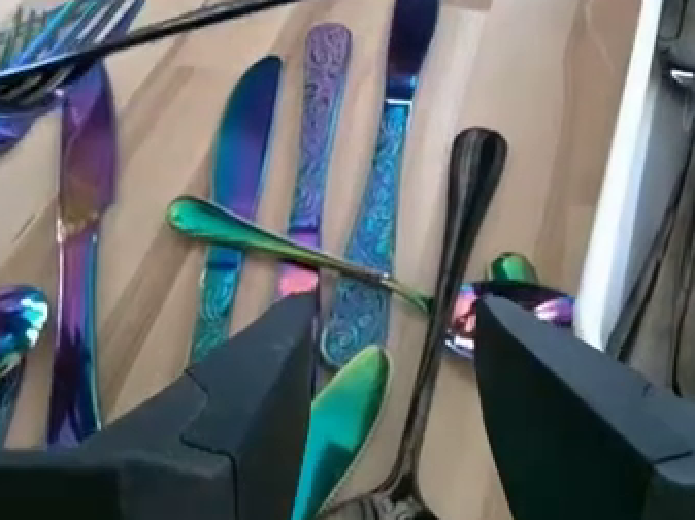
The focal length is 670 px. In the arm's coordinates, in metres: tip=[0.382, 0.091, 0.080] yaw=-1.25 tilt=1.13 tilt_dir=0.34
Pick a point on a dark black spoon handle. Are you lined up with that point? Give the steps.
Dark black spoon handle: at (462, 230)
Going straight down, the gripper lands at: (391, 506)
Gap right in the image ≈ 0.028 m
Gap up in the image ≈ 0.089 m
Image right, in the arm's axes = (cos(yaw), sin(yaw)) = (cos(-1.25), sin(-1.25)) = (0.315, -0.949)
Image up, in the arm's axes = (-sin(yaw), cos(yaw)) = (0.949, 0.315)
Move = gap right × image right + gap up × image up = 0.028 × (0.315, -0.949) + 0.089 × (0.949, 0.315) = (0.093, 0.001) m
Goal = tip + move = (0.382, 0.091) + (0.093, 0.001) = (0.475, 0.092) m
Length of the move = √(0.093² + 0.001²) = 0.093 m
Lined up (within 0.02 m)? 0.093 ≥ 0.02, so no
